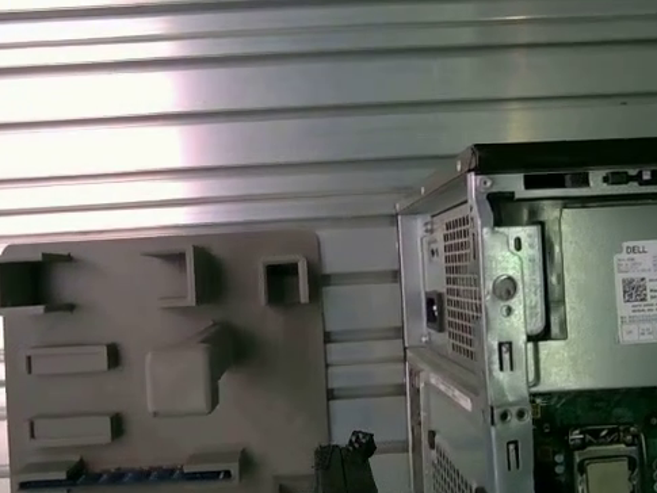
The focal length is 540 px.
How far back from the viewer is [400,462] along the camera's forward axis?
0.372 meters

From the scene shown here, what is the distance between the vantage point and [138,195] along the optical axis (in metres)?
0.373

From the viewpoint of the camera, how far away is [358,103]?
385 mm

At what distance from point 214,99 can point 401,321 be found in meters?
0.205

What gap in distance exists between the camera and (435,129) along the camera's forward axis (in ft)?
1.272

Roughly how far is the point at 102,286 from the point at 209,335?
114 millimetres

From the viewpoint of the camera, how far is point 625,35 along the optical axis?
401 millimetres

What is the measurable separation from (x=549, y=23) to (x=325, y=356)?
290mm

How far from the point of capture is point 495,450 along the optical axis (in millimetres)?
205

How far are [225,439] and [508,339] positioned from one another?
0.744 ft

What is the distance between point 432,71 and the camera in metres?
0.390

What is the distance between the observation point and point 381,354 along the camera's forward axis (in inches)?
14.82

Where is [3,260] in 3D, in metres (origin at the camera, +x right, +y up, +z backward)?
(-0.201, -0.009, -0.322)

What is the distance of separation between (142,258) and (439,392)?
21.3 centimetres

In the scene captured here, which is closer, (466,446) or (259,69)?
(466,446)

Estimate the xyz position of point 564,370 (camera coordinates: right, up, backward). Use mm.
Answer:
(97, -51, -223)

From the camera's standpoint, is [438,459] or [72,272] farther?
[72,272]

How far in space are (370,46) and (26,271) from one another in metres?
0.284

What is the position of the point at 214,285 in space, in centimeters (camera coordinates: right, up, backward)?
(-7.8, -2.7, -36.6)

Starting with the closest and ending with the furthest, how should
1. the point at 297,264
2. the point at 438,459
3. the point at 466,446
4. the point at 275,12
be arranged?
the point at 466,446 → the point at 438,459 → the point at 297,264 → the point at 275,12

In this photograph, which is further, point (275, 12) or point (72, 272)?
point (275, 12)

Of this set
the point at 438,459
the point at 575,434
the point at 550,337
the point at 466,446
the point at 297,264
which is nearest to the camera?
the point at 550,337

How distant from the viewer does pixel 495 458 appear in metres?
0.205
